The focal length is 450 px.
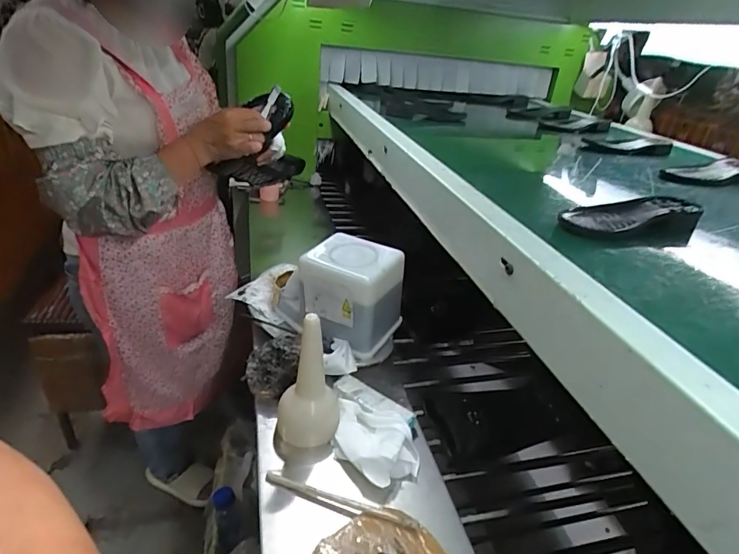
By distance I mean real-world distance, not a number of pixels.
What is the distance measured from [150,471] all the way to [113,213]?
906 mm

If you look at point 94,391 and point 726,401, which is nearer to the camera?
point 726,401

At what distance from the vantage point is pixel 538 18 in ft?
5.480

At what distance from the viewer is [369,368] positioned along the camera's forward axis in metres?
0.785

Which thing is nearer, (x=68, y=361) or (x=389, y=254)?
(x=389, y=254)

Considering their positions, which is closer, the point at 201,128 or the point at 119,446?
the point at 201,128

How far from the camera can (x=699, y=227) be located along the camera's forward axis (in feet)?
2.149

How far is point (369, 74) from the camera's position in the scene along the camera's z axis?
4.867ft

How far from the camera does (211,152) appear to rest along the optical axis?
0.751 meters

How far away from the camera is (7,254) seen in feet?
6.087

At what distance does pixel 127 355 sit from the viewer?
36.33 inches

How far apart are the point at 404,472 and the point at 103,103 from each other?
70.5 cm

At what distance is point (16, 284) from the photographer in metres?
1.858

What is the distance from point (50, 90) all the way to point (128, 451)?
1.030 meters

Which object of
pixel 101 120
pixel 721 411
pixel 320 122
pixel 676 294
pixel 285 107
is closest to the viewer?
pixel 721 411

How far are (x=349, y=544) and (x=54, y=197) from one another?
2.121 feet

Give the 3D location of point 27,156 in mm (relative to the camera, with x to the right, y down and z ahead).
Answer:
(-1371, -485, 1813)

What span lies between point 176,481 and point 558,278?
4.232 feet

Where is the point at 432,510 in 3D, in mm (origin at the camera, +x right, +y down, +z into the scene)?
(83, 306, 595)

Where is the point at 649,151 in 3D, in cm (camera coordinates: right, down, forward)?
(68.6, -30.8, 110.9)

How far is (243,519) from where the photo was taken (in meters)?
0.862

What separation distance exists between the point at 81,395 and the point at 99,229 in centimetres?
78.5

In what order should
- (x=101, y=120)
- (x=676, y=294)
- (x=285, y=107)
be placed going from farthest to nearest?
(x=285, y=107)
(x=101, y=120)
(x=676, y=294)
